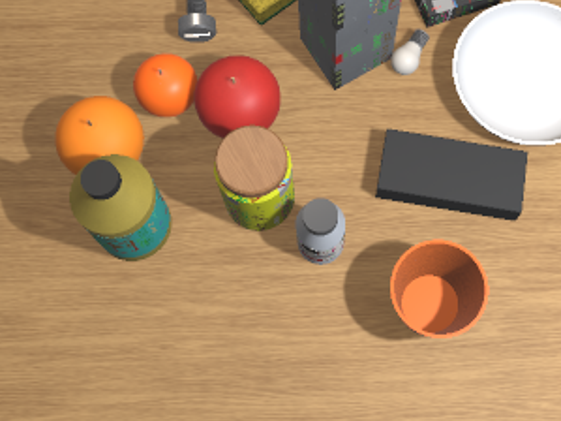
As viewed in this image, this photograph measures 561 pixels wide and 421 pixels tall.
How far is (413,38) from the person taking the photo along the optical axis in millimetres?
924

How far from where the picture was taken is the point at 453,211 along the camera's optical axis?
89.7cm

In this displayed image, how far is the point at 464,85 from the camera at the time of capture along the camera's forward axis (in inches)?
35.71

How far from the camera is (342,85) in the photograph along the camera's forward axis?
933 mm

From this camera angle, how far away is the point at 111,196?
0.771m

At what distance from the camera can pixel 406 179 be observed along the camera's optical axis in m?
0.873

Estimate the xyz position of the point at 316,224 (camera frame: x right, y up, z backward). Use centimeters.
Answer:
(3.1, -1.2, -80.0)

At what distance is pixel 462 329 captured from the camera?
787 mm

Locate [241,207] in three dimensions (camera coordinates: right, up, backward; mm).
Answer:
(-33, 3, -823)

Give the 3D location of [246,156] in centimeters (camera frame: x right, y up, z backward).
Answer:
(-2.8, 4.5, -79.3)

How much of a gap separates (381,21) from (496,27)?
0.151 meters

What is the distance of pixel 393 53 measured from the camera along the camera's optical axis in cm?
92.3

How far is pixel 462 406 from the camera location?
2.786 feet
